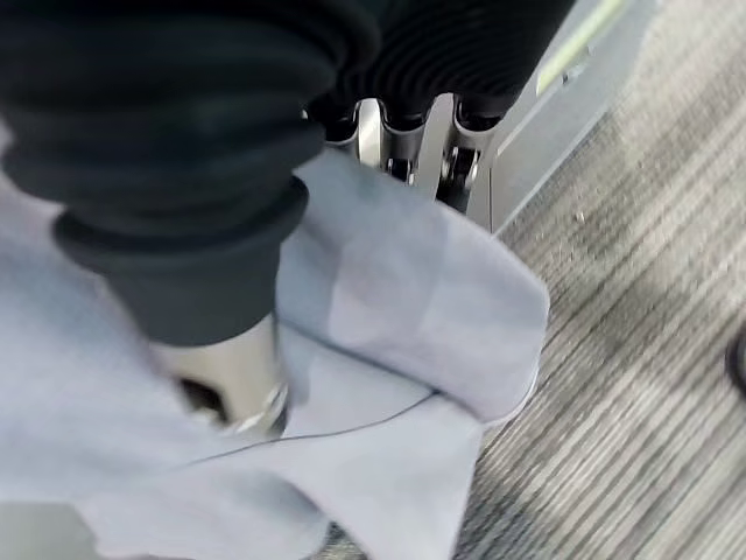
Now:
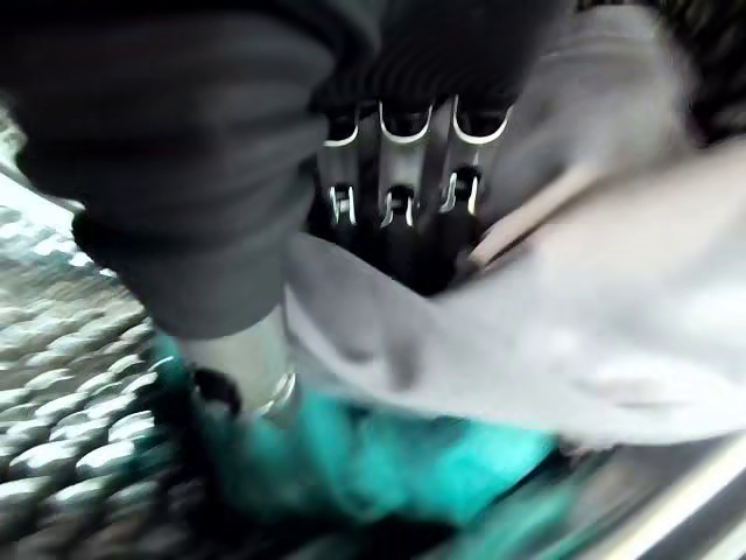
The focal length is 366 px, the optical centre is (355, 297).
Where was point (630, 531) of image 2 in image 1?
out of view
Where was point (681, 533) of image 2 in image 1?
out of view
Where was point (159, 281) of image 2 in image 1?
on the gripper
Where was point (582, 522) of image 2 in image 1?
out of view
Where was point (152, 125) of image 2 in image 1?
on the gripper
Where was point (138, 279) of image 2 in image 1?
on the gripper
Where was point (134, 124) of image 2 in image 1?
on the gripper
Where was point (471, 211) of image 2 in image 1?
on the gripper
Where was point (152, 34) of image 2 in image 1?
on the gripper
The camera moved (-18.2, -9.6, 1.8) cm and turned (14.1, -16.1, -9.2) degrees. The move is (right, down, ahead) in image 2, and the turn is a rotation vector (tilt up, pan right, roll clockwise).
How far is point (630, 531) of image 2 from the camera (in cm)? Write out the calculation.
Match in image 1: out of view, so can't triangulate
Depth by eye: about 6.6 cm
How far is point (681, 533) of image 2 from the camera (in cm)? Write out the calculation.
Match in image 1: out of view, so can't triangulate
Depth by eye: about 6.4 cm
